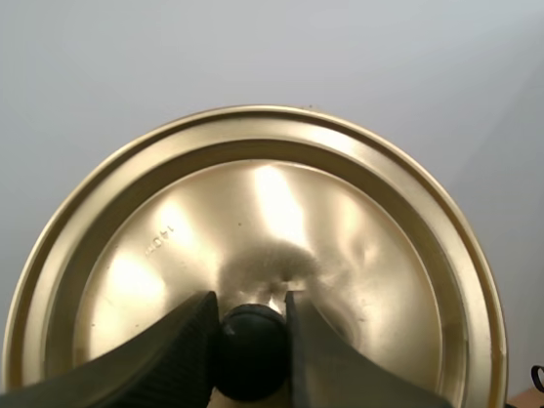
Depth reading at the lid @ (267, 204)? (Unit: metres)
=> 0.146 m
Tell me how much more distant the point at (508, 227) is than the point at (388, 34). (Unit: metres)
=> 0.093 m
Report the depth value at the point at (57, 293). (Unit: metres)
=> 0.141 m
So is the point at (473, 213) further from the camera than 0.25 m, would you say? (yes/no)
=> Yes
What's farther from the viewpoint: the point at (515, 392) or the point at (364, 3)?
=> The point at (515, 392)
